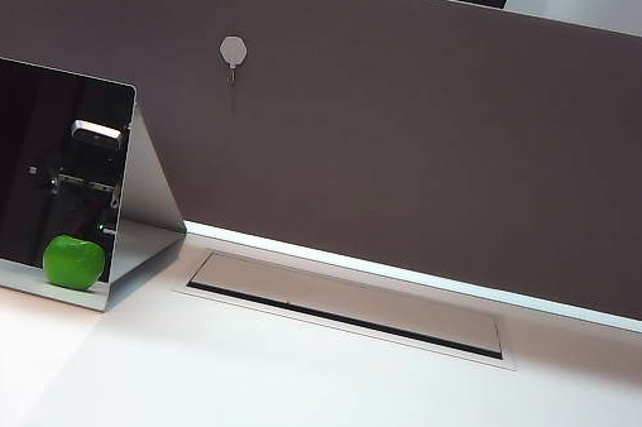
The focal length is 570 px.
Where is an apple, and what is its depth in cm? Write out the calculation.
Location: (72, 260)
Edges: (43, 254), (101, 271)
Apparent size = √((101 - 43)² + (271 - 254)²) = 60 px
Physical size ≈ 6.4 cm
Depth = focal length × physical size / apparent size = 570 × 6.4 / 60 = 60.8 cm
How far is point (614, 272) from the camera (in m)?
0.72
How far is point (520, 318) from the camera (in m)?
0.74
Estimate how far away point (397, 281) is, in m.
0.77
